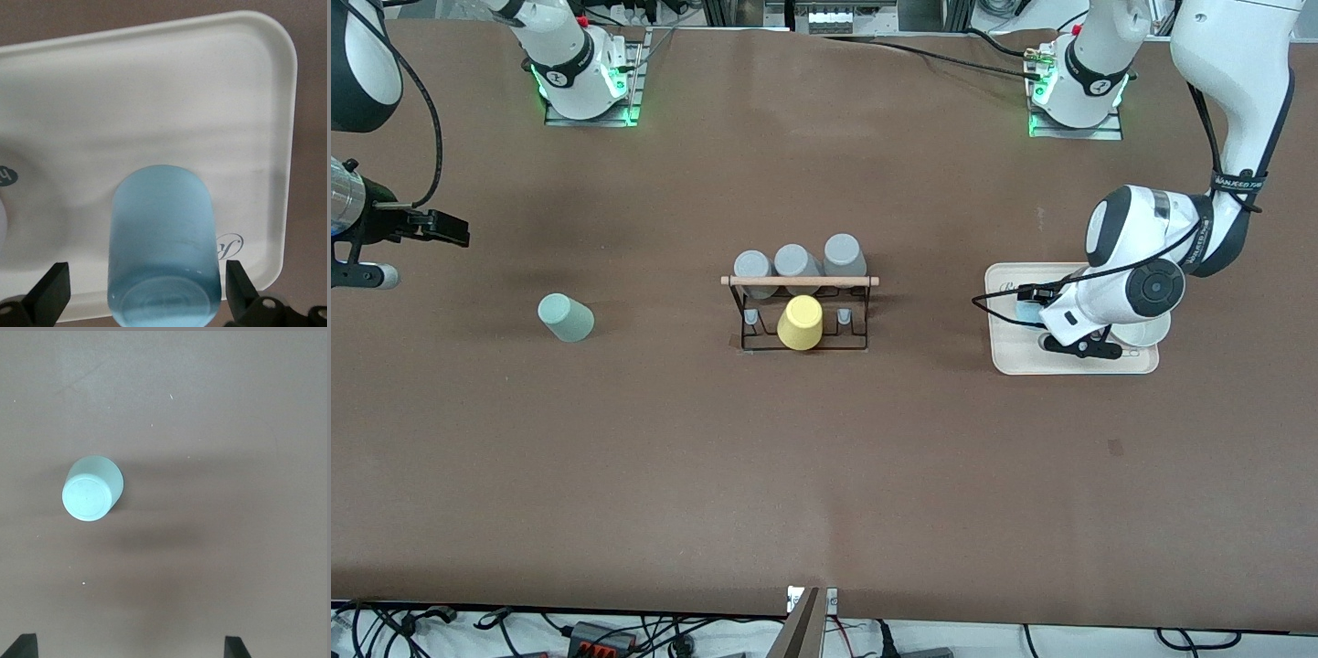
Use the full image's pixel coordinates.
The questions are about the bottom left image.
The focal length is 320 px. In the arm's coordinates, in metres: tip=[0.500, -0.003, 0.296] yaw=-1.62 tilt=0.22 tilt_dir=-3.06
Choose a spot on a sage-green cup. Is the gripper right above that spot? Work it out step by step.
Sage-green cup: at (91, 490)
Going straight down, the gripper lands at: (138, 501)
Offset right in the picture ≈ -0.050 m
Offset up in the picture ≈ 0.035 m
Picture right, in the arm's axes = (cos(yaw), sin(yaw)) = (cos(-1.62), sin(-1.62)) = (-0.049, -0.999)
Picture up, in the arm's axes = (-sin(yaw), cos(yaw)) = (0.999, -0.049)
Move = offset right * picture right + offset up * picture up = -0.050 * (-0.049, -0.999) + 0.035 * (0.999, -0.049) = (0.037, 0.048) m
New position = tip + move = (0.500, -0.003) + (0.037, 0.048) = (0.537, 0.045) m
Distance to move = sqrt(0.037^2 + 0.048^2) = 0.061 m
Lined up (within 0.02 m)? 0.061 >= 0.02, so no
